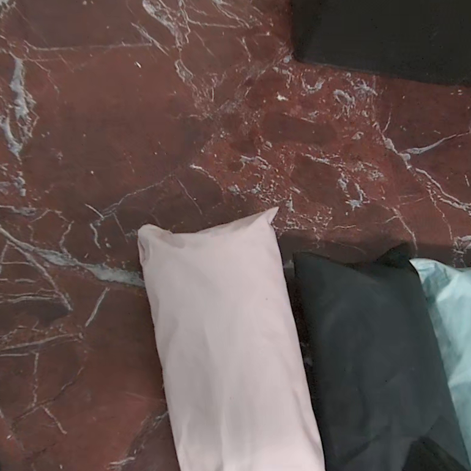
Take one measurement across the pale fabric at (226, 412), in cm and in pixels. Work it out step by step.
Physical size ≈ 6.4 cm
Edges: (171, 424), (309, 396)
Apparent size = √((309 − 171)² + (424 − 396)²) = 141 px
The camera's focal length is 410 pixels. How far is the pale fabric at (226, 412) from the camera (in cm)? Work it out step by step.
Distance = focal length × physical size / apparent size = 410 × 6.4 / 141 = 18.6 cm
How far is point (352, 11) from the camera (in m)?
0.252
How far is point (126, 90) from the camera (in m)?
0.271
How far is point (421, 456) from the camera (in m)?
0.088
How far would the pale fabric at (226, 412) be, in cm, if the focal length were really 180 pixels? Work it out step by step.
Distance = focal length × physical size / apparent size = 180 × 6.4 / 141 = 8.2 cm
